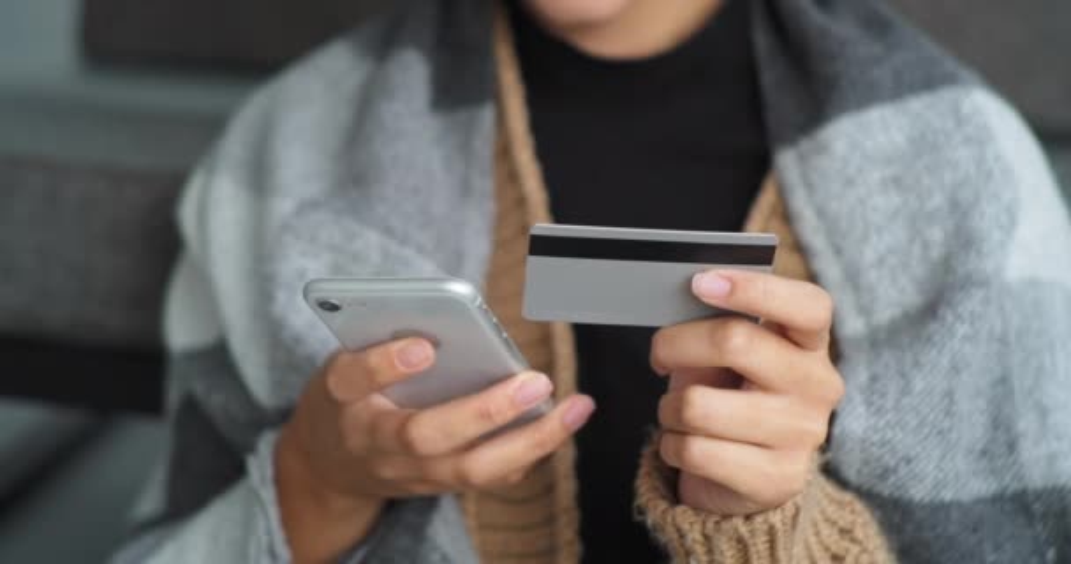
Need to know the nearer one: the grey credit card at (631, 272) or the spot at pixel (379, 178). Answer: the grey credit card at (631, 272)
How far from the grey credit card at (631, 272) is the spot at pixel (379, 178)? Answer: roughly 0.244 m
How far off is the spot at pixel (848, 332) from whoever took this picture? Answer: roughly 0.697 m
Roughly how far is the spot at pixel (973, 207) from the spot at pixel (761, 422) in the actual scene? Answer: roughly 0.190 m
